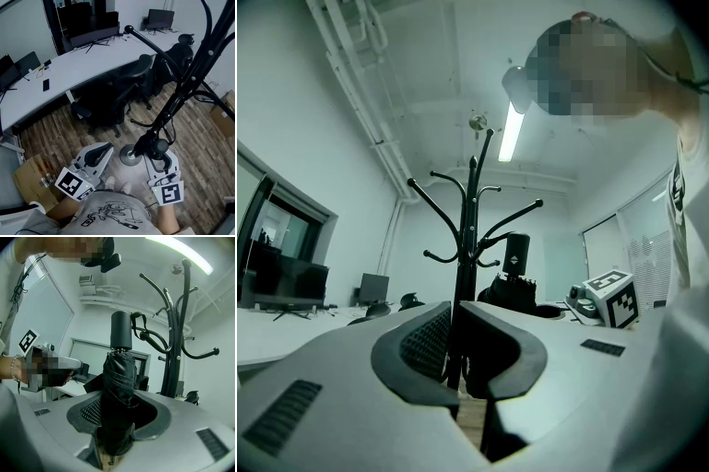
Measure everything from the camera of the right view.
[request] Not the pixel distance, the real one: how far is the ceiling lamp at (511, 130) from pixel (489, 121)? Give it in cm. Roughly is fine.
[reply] They're about 86 cm apart.
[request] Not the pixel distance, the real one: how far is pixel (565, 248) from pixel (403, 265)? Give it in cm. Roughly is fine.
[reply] They're about 345 cm apart.
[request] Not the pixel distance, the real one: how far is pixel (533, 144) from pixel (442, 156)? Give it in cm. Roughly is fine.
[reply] They're about 187 cm apart.
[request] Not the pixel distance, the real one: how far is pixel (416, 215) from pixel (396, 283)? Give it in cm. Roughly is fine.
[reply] They're about 150 cm apart.
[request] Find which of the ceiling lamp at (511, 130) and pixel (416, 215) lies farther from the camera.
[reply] Pixel (416, 215) is further away.
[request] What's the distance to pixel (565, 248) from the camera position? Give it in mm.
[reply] Close to 2848 mm.
